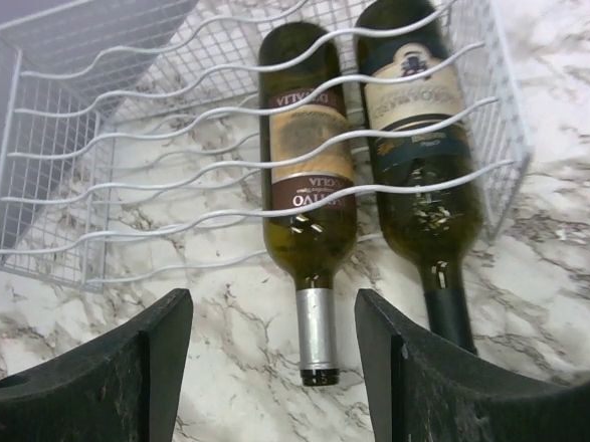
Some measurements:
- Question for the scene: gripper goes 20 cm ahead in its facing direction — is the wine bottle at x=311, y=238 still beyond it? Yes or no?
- no
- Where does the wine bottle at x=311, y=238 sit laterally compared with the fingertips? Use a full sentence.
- The lateral move that lines the hand up with the wine bottle at x=311, y=238 is 2.0 cm to the right.
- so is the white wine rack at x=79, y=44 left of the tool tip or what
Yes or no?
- yes
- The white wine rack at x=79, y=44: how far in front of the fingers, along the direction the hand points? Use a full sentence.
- The forward offset of the white wine rack at x=79, y=44 from the gripper's fingertips along the tool axis is 33.9 cm.
